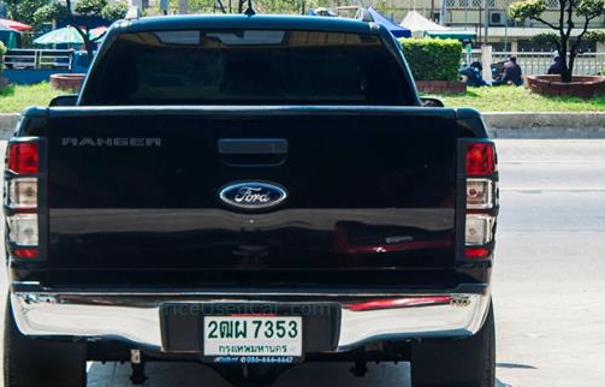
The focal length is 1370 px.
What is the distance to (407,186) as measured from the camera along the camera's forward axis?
193 inches

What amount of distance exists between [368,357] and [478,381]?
432mm

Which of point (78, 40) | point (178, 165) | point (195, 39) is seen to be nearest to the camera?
point (178, 165)

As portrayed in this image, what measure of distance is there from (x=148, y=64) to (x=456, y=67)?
2286 centimetres

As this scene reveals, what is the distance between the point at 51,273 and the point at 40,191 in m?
0.29

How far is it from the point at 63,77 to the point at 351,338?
2436 centimetres

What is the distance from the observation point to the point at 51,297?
4797 mm

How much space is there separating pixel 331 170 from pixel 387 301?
1.65 feet

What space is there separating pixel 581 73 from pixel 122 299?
114ft

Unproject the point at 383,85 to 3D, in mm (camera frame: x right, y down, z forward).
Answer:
(402, -537, 6907)

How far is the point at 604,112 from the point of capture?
25.6 meters

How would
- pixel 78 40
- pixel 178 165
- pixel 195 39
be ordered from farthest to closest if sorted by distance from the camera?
pixel 78 40 → pixel 195 39 → pixel 178 165

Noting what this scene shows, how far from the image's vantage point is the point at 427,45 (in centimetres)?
2886

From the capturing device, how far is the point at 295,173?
16.0ft

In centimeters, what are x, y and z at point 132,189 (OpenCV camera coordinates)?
(-60, -2, 483)

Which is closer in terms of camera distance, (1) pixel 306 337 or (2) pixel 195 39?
(1) pixel 306 337

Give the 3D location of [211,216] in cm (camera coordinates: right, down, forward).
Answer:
(-32, 8, 483)

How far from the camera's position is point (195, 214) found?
4836 millimetres

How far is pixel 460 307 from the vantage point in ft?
16.0

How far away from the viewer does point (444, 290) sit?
488 cm

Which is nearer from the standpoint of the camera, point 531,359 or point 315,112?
point 315,112

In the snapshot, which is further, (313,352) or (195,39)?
(195,39)

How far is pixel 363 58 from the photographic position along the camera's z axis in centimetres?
695
